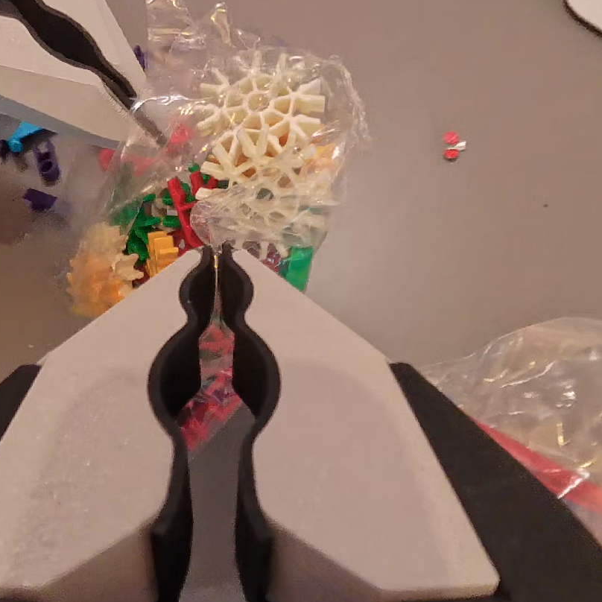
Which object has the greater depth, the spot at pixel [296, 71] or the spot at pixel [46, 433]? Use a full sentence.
Comparing how far the spot at pixel [296, 71] and the spot at pixel [46, 433] are from the camera, the farther is the spot at pixel [296, 71].
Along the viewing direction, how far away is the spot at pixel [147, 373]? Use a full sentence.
From the lens, the spot at pixel [147, 373] is about 90 millimeters away.
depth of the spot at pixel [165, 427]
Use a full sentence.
The spot at pixel [165, 427] appears at a camera distance of 81 millimeters.
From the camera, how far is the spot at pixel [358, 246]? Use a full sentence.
The estimated depth of the spot at pixel [358, 246] from the camera is 256 millimeters.
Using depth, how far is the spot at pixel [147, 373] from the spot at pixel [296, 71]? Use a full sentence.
The 3D distance between the spot at pixel [147, 373] and the spot at pixel [296, 71] comes to 109 millimeters.
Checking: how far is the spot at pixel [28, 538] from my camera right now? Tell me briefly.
The spot at pixel [28, 538] sits 64 millimeters from the camera.
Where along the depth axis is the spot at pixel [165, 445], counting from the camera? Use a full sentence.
The spot at pixel [165, 445] lies at roughly 78 millimeters from the camera.
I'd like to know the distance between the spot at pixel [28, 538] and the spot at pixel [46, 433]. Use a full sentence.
The distance separating the spot at pixel [28, 538] and the spot at pixel [46, 433] is roughly 16 millimeters.
